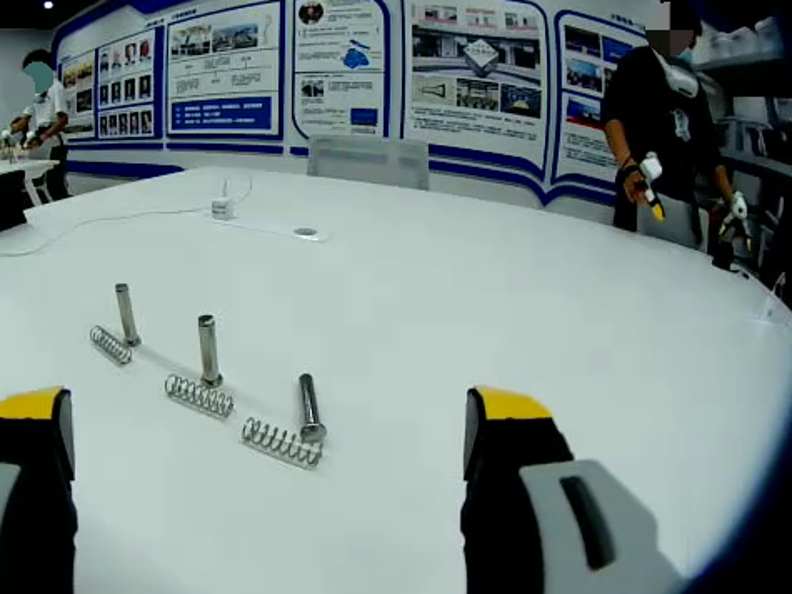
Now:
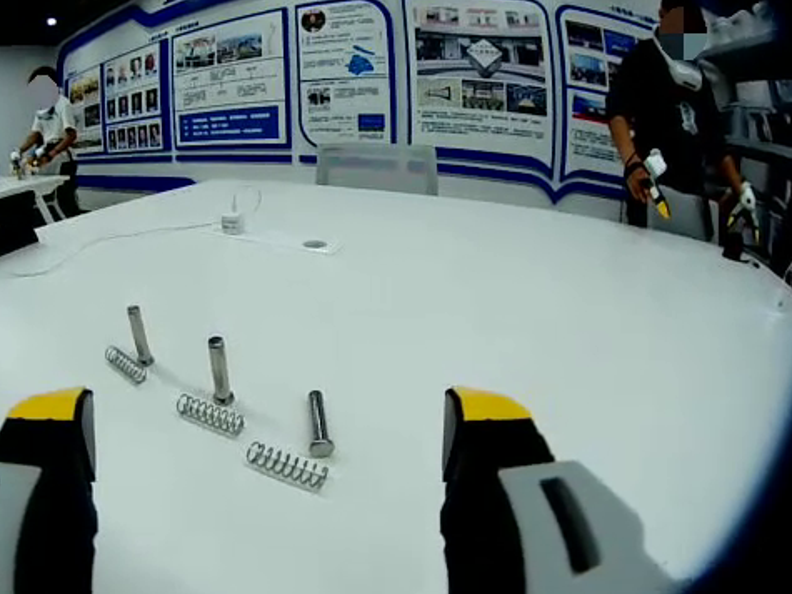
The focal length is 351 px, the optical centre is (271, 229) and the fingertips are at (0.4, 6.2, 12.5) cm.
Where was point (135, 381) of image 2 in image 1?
[120, 362]
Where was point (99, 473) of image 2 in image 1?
[78, 471]
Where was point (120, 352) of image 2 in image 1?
[106, 333]
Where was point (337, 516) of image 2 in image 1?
[332, 499]
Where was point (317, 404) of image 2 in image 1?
[307, 388]
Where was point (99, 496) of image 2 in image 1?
[76, 495]
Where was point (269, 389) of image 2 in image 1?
[258, 371]
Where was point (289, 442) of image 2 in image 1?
[281, 424]
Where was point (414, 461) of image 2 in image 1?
[412, 447]
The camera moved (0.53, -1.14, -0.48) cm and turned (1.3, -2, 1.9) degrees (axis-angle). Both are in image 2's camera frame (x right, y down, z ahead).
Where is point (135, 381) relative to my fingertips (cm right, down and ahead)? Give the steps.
Same point in image 1: (120, 362)
Lens distortion: too large to triangulate
Depth by eye ~ 26.3 cm
Right of the camera ~ -11.5 cm
Down from the camera ~ 12.9 cm
Offset = (right, down, depth) - fingertips = (-11.5, 12.9, 26.3) - (0.4, 6.2, 12.5) = (-11.9, 6.7, 13.8) cm
Would closing now pinch that exact spot? no
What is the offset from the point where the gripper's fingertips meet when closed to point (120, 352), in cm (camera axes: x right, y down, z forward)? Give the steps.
Same point in image 1: (106, 333)
Lens distortion: too large to triangulate
Depth by eye ~ 29.0 cm
Right of the camera ~ -14.0 cm
Down from the camera ~ 11.4 cm
Offset = (right, down, depth) - fingertips = (-14.0, 11.4, 29.0) - (0.4, 6.2, 12.5) = (-14.4, 5.2, 16.5) cm
Would closing now pinch that exact spot? no
